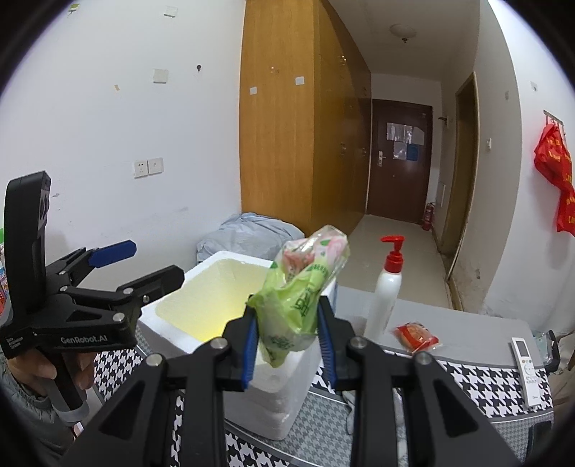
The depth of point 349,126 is 1.92 m.
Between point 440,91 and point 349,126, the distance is 2.28 m.
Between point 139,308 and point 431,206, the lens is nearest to point 139,308.
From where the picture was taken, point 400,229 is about 3.03 m away.
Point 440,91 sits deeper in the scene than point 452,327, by 1.89 m.
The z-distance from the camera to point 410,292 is 1.66 m.
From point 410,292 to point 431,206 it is 2.06 m.
